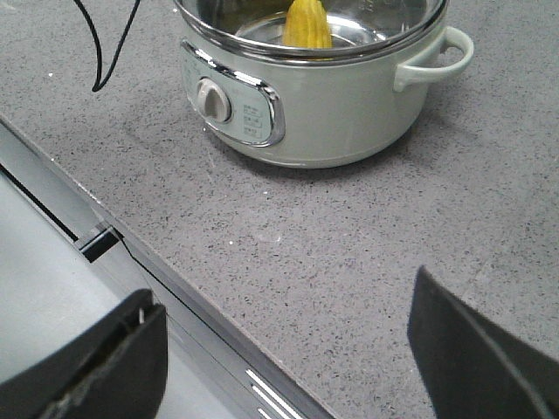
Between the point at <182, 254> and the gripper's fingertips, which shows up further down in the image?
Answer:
the gripper's fingertips
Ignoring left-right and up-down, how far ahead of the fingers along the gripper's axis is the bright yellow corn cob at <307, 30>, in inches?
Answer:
~13.6 inches
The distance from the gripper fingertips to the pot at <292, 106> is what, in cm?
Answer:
~25.1 centimeters
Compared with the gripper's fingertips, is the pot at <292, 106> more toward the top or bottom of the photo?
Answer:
top
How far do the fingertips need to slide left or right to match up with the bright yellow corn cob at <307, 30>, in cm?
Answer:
right by 2.4 centimeters
